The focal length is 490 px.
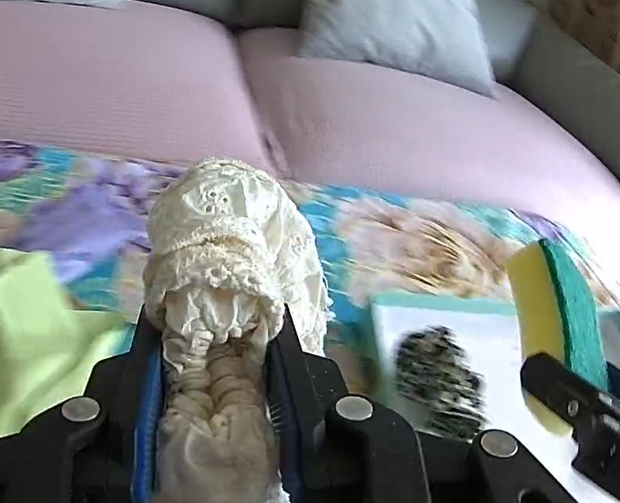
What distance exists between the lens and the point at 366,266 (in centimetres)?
40.0

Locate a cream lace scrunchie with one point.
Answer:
(234, 283)

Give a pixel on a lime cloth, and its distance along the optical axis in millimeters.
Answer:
[23,347], 203 millimeters

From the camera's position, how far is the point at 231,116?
21.80 inches

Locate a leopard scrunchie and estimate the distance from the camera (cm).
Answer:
[435, 381], 28.5 cm

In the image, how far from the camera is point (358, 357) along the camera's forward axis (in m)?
0.328

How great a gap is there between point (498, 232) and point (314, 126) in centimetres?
26.0

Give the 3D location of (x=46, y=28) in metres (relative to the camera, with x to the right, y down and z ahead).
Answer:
(-0.354, -0.306, 0.543)

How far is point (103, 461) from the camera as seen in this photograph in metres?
0.071

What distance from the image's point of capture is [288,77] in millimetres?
698

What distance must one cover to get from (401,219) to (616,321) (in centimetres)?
25.3

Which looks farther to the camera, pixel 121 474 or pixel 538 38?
pixel 538 38

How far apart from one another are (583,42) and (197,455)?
173.3 centimetres

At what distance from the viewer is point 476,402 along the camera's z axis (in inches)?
10.71

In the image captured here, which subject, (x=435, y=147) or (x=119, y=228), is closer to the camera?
(x=119, y=228)

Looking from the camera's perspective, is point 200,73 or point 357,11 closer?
point 200,73

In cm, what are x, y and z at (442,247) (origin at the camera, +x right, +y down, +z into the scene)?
(12.8, -0.1, 45.8)

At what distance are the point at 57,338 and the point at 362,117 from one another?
50.6 cm

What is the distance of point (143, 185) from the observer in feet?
1.259

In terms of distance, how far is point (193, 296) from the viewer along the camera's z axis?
0.099 metres
